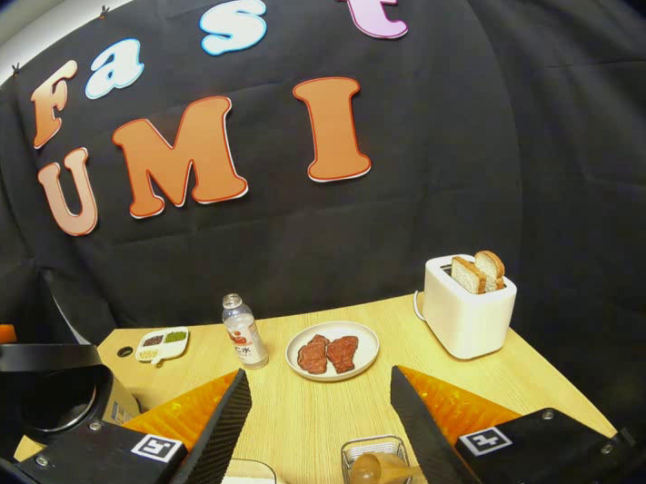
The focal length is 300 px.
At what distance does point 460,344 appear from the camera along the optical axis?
0.477 m

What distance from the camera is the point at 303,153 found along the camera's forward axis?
2.372 feet

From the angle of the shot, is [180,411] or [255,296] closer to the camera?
[180,411]

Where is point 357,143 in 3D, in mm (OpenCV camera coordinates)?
(93, -294, 729)

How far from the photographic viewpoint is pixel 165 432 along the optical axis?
73 millimetres

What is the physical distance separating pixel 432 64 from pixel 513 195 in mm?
515

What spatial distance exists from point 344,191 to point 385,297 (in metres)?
0.392

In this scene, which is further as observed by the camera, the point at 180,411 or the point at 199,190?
the point at 199,190

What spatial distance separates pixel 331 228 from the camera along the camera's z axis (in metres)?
0.796

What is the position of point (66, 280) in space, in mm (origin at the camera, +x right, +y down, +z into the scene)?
(-1042, 175, 831)

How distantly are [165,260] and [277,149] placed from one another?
0.494 m

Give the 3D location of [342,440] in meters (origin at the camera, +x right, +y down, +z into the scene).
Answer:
(0.035, 0.354, 0.356)

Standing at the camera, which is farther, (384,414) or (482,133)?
(482,133)

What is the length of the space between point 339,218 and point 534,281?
676mm

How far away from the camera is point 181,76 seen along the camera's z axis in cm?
60.8

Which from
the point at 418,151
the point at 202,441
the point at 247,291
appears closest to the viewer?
the point at 202,441

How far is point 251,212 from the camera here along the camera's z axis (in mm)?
759

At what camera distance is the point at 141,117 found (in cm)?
62.6

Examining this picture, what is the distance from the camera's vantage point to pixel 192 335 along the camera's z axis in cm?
75.4

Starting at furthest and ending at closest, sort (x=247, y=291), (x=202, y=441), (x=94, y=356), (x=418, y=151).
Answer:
(x=247, y=291), (x=418, y=151), (x=94, y=356), (x=202, y=441)

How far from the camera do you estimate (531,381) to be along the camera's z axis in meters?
0.368

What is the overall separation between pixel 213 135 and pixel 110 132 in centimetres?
34.1

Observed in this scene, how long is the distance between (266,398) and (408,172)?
0.716m
